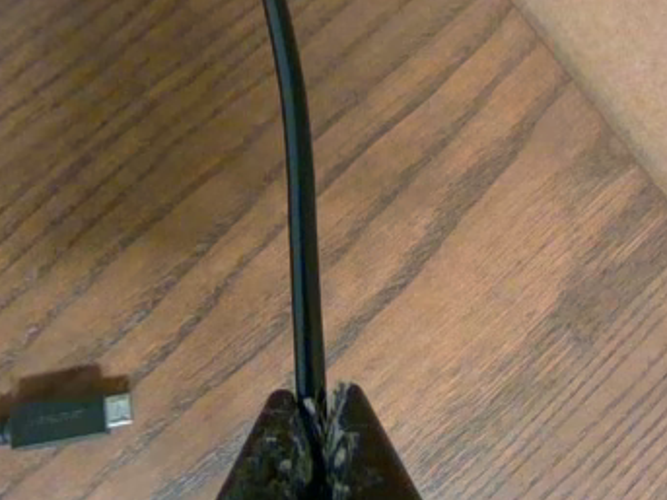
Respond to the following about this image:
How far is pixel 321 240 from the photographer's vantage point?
16.5 centimetres

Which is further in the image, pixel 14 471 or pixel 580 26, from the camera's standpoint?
pixel 580 26

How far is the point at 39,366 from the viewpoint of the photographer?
5.82 inches

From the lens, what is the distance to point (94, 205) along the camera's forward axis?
152 millimetres

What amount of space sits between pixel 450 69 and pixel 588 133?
45 mm

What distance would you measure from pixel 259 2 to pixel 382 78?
38 millimetres

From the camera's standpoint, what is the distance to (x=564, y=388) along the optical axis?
179 millimetres

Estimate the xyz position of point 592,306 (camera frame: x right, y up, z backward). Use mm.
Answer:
(72, -16, -182)

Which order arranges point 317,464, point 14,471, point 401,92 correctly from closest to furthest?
point 317,464, point 14,471, point 401,92

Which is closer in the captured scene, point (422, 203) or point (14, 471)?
point (14, 471)

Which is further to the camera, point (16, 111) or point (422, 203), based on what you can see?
point (422, 203)

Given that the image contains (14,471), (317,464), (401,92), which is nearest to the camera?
(317,464)

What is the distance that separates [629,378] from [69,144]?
16.4 cm

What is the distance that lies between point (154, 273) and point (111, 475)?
0.162 feet

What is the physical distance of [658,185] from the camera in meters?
0.188

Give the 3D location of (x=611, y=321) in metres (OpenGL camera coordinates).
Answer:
(0.078, -0.020, -0.183)

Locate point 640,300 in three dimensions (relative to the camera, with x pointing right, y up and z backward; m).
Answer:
(0.087, -0.014, -0.186)

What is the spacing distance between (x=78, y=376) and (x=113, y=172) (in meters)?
0.050

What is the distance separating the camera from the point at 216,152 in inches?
6.26

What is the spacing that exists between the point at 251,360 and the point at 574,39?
0.126 meters

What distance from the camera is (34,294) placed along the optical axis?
14.8cm

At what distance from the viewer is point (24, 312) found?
0.147m

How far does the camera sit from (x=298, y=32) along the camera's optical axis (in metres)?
0.165
